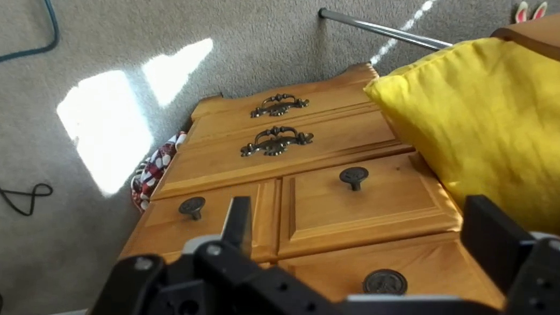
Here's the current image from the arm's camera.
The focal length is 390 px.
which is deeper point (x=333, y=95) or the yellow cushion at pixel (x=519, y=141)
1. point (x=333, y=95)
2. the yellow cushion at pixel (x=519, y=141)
1
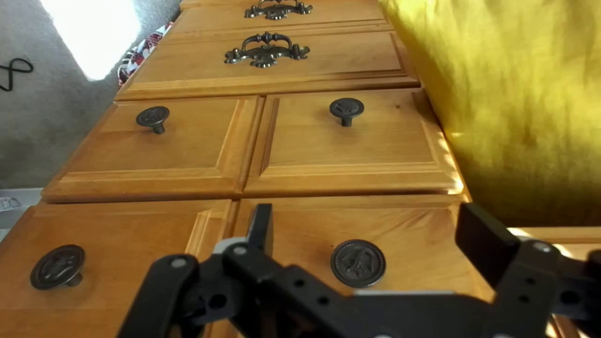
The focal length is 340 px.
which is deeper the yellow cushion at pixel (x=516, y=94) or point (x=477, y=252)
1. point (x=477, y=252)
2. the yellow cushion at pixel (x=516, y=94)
2
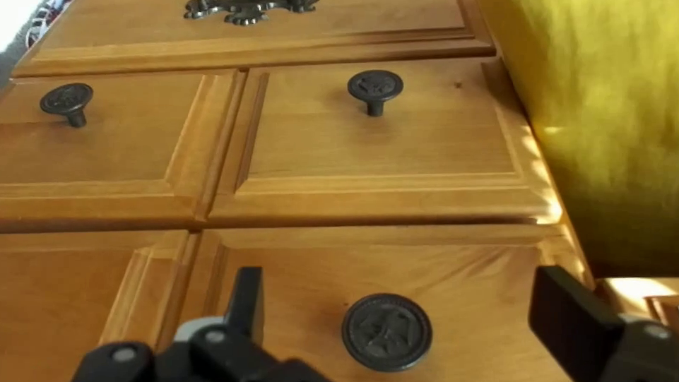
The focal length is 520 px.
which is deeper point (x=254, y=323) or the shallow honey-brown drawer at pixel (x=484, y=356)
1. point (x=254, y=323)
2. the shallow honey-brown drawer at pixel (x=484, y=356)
2
